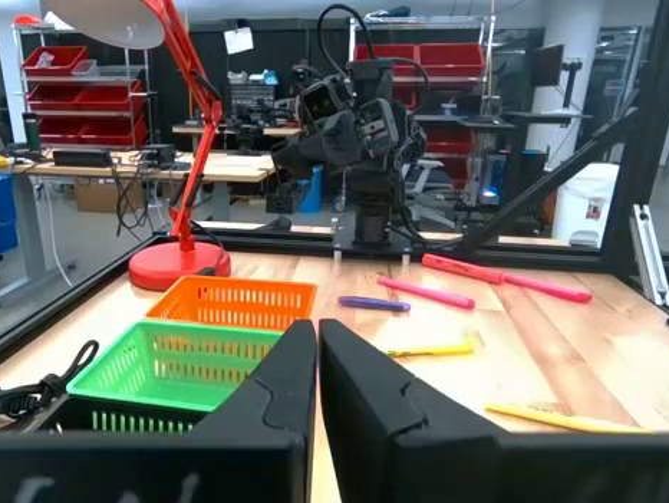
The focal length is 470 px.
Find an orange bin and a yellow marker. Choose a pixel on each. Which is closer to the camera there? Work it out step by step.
Orange bin: at (217, 301), depth ~ 52.4 cm
Yellow marker: at (533, 414), depth ~ 37.9 cm
Comparison: 37.9 < 52.4
Closer: yellow marker
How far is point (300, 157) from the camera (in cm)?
56.8
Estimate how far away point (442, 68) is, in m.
4.030
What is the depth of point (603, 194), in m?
3.309
